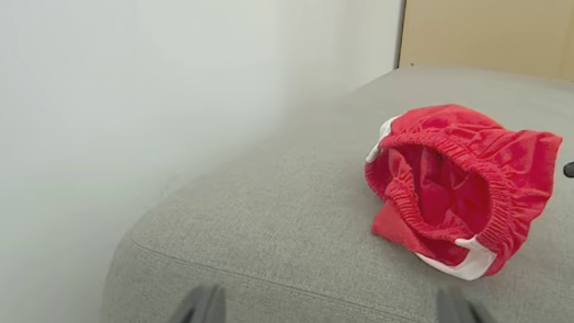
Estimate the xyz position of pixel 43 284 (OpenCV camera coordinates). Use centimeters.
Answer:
(-32.9, 16.7, 73.8)

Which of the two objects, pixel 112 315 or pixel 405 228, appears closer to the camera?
pixel 405 228

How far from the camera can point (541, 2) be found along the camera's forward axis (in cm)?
184.4

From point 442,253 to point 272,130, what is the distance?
88.8 cm

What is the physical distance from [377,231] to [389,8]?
158.6 centimetres

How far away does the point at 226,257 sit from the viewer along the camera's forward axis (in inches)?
18.53

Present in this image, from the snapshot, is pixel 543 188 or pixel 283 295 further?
pixel 283 295

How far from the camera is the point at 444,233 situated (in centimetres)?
39.9

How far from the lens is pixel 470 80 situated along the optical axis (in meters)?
1.039

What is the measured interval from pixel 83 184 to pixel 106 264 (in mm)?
142

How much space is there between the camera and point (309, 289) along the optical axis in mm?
430

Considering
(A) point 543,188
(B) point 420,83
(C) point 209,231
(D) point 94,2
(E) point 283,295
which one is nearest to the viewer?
(A) point 543,188

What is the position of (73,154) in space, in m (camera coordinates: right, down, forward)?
(-0.287, -0.007, 0.757)

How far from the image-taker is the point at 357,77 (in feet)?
5.708

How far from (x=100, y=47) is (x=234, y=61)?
0.348 metres

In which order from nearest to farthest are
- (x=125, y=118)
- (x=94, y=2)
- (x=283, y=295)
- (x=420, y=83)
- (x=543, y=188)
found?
(x=543, y=188) → (x=283, y=295) → (x=94, y=2) → (x=125, y=118) → (x=420, y=83)

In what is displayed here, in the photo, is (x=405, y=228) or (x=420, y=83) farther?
(x=420, y=83)

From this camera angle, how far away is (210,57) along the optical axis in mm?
1005

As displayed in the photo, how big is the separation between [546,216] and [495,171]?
5.48 inches

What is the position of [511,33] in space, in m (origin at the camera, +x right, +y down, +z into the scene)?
(0.808, -0.464, 1.914)

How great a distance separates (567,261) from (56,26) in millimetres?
639

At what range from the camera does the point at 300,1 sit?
1290mm

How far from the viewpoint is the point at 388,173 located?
0.497 m
